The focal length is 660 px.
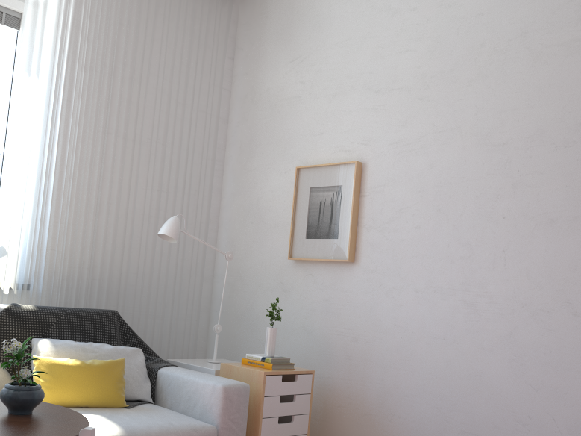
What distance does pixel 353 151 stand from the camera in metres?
3.54

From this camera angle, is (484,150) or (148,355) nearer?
(484,150)

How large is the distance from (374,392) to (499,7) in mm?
1889

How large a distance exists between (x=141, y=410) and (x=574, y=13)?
8.04 feet

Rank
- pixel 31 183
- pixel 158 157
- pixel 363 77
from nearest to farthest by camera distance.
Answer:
pixel 31 183, pixel 363 77, pixel 158 157

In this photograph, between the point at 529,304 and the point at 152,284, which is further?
the point at 152,284

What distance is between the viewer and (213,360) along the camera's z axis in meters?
3.53

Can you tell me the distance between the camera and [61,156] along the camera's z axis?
3.36m

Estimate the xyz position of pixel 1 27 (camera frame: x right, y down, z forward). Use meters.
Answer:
(-1.52, -0.99, 3.50)

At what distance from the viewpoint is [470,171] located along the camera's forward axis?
305cm

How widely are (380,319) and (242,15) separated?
225 cm

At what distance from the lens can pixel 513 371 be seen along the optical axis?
2.77 meters

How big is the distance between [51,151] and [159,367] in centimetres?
122

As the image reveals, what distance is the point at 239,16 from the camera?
14.3 feet

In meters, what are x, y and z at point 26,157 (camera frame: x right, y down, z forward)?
(-1.30, -0.29, 3.25)

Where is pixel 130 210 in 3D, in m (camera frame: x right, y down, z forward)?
(-0.89, -0.04, 3.66)

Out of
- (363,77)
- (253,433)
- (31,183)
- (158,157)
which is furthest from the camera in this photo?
(158,157)

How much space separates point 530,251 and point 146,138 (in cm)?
213

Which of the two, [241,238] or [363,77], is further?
[241,238]

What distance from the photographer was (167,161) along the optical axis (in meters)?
3.85

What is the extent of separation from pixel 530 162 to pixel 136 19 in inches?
87.5

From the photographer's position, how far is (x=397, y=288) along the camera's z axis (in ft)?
10.6

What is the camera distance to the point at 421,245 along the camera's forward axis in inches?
125
